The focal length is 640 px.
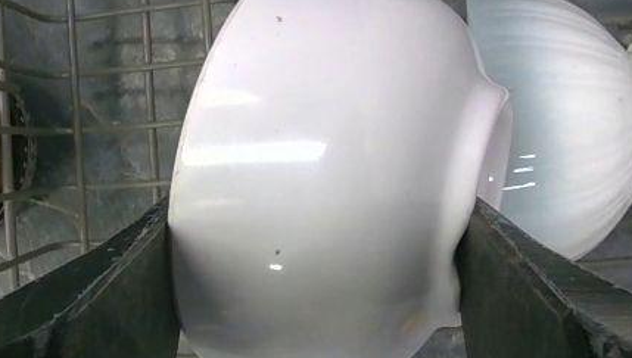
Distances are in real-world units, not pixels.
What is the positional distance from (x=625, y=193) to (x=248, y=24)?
16.3cm

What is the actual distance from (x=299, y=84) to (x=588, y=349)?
0.069 metres

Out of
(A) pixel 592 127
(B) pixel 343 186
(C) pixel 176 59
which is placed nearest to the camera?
(B) pixel 343 186

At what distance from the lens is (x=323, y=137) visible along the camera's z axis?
118mm

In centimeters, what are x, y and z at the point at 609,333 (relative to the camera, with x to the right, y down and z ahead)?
(3.2, 1.7, 7.0)

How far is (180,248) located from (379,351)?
0.046m

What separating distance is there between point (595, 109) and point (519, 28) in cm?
3.8

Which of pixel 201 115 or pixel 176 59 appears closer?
pixel 201 115

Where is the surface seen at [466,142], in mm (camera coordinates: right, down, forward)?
(31, -8, 130)

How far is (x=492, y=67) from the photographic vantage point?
0.701 ft

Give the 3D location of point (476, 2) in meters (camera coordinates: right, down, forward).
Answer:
(0.059, -0.065, 0.230)

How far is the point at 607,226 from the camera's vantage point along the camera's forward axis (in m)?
0.231

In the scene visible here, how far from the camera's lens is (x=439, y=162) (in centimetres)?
12.6

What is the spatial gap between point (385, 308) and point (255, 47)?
57mm

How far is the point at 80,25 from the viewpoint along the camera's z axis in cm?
36.2

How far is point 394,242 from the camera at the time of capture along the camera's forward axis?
12.3 centimetres

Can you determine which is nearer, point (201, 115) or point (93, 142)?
point (201, 115)

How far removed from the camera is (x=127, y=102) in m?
0.361

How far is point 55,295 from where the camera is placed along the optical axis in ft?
0.295

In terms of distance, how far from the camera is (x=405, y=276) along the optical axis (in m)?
0.127

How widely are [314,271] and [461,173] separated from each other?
0.118 feet

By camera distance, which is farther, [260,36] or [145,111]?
[145,111]

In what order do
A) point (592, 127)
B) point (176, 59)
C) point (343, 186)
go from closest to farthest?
point (343, 186) < point (592, 127) < point (176, 59)
